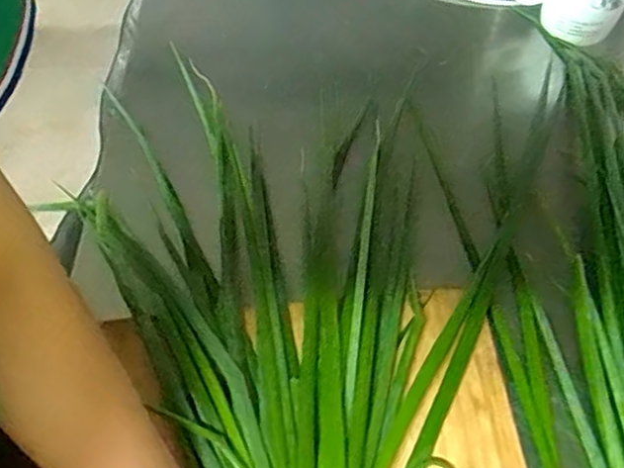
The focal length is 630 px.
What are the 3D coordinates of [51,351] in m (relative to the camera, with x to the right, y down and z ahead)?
(-0.134, 0.061, 0.326)

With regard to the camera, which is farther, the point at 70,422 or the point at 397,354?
the point at 397,354

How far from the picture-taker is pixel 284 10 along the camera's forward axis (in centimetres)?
132.4

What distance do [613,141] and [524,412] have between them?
282 mm

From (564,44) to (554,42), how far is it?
1.1 centimetres

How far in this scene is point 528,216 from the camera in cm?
59.4

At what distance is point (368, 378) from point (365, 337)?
0.030 meters

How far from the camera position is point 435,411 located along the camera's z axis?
1.525 feet

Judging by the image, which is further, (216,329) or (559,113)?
(559,113)

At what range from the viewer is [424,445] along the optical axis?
45.3 centimetres

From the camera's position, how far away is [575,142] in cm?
61.5

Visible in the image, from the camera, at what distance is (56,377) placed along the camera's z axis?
1.083 feet

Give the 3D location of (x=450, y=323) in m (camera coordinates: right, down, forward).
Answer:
(0.109, 0.070, 0.497)

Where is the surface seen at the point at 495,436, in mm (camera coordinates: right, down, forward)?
(133, 147, 459)

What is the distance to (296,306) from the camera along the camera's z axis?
1.686ft

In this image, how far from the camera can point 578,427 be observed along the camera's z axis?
0.471 metres

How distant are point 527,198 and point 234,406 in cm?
34.4

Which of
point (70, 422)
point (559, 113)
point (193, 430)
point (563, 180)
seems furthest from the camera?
point (559, 113)

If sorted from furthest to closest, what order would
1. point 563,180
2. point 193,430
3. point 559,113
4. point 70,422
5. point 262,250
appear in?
point 559,113 → point 563,180 → point 262,250 → point 193,430 → point 70,422

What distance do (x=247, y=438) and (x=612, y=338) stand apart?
28.4 centimetres

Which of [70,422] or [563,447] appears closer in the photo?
[70,422]

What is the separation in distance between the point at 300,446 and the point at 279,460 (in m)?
0.017

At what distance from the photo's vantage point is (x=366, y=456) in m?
0.437
